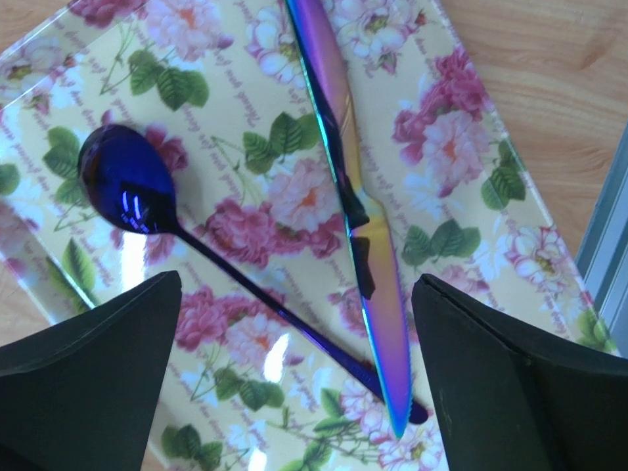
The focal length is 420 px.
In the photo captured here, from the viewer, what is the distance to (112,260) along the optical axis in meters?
0.196

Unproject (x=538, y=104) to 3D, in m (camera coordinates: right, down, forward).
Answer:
(0.099, -0.058, 0.190)

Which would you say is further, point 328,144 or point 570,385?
point 328,144

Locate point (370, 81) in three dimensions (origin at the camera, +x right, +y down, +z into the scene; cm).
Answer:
(2.4, -6.6, 18.2)

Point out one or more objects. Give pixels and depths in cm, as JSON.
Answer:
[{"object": "dark iridescent spoon", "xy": [127, 186], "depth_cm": 17.1}, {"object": "iridescent knife", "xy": [364, 236], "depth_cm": 18.6}, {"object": "cream floral tray", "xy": [463, 147], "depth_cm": 19.1}]

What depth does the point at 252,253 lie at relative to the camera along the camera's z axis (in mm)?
196

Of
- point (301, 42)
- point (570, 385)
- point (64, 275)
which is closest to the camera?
point (570, 385)

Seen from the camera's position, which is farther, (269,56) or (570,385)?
(269,56)

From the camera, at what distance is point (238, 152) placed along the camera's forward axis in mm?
186

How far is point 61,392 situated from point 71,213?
13.8 centimetres

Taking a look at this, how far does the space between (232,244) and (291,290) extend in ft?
0.116

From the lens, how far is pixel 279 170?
18.8 centimetres

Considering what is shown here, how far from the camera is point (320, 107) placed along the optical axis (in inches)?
7.07

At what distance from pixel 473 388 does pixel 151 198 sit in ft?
0.458

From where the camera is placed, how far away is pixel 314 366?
0.688ft

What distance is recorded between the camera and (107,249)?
195 mm

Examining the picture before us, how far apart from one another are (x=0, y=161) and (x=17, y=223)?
2.9 cm

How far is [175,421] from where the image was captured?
21.6cm
